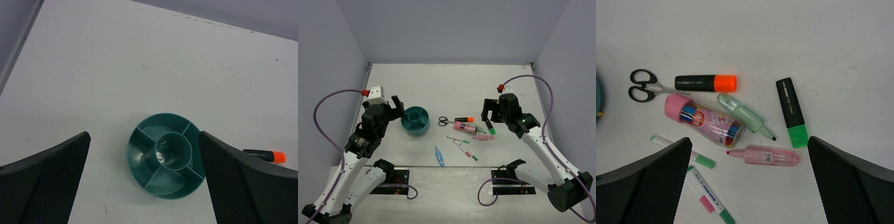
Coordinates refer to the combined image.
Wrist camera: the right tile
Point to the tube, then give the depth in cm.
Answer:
(704,120), 29.7 cm

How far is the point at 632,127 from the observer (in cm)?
37.3

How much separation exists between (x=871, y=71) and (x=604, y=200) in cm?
32.6

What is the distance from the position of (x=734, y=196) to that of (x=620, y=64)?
12.38 inches

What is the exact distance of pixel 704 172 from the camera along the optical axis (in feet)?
1.13

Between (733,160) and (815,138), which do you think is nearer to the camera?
(815,138)

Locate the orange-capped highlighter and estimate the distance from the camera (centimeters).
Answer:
(705,83), 32.2 centimeters

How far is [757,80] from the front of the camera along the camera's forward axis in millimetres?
318

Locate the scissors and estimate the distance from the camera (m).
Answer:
[642,85], 0.360 m

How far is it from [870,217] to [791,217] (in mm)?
274

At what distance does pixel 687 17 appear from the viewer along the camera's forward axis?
34.2 centimetres

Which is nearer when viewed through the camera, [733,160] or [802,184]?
[802,184]

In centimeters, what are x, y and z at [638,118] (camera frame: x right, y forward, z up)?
(-19.3, 36.9, -1.1)

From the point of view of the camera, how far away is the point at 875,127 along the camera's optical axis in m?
0.28

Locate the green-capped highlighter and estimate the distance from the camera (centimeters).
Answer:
[791,111], 29.4 centimeters

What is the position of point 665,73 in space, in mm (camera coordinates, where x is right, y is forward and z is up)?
(-140, 354, 67)

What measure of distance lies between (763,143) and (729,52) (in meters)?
0.16

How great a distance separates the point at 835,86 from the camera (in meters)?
0.29

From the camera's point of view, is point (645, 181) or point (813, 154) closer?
point (645, 181)

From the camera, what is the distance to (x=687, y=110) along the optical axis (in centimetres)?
30.5

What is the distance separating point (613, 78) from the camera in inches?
14.90
